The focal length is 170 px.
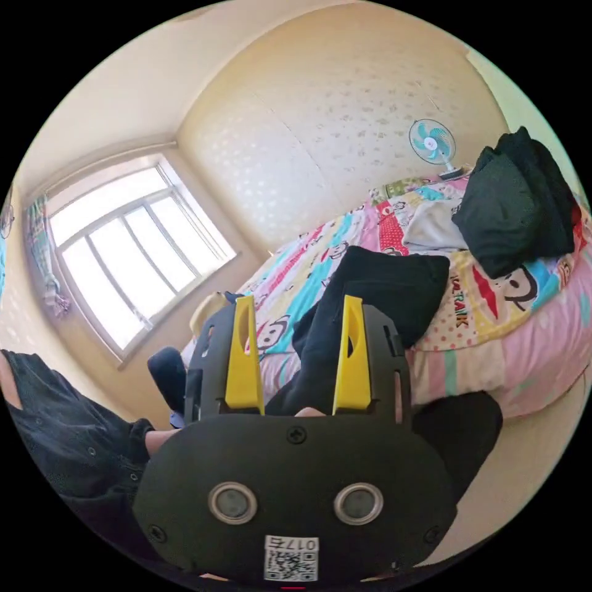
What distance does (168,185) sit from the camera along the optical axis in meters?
1.733

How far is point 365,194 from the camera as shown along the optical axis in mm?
1418

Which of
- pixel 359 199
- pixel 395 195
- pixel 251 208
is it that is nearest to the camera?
pixel 395 195

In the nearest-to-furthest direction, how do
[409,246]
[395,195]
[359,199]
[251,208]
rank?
1. [409,246]
2. [395,195]
3. [359,199]
4. [251,208]

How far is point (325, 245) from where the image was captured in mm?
1111

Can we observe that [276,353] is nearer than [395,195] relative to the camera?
Yes

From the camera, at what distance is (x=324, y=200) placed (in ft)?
5.317

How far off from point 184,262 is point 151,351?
113.5 centimetres

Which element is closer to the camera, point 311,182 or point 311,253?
point 311,253

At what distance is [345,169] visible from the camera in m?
1.339

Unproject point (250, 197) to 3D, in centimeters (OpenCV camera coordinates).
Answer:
(-56.8, -131.0, 191.2)

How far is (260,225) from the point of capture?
2146mm

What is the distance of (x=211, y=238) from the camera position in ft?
7.157

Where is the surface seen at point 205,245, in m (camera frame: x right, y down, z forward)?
(-1.258, -0.786, 2.152)

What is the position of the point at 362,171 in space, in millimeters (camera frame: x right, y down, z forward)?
(630, -1228, 1284)

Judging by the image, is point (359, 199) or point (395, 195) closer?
point (395, 195)

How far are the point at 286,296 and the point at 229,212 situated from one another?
202.0cm

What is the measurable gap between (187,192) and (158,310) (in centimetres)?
161.0

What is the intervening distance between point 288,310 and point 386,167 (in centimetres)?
160.5

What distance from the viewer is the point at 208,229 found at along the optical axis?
2110mm

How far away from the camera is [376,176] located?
4.137 feet

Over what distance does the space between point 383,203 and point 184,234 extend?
234.0cm

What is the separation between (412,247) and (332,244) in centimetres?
63.0
